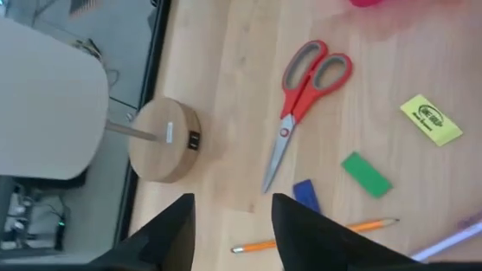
> Check the length of the yellow-green crayon box at pixel (423, 112). Answer in centimetres. Reply in plain English.
I'd guess 4.8 centimetres.
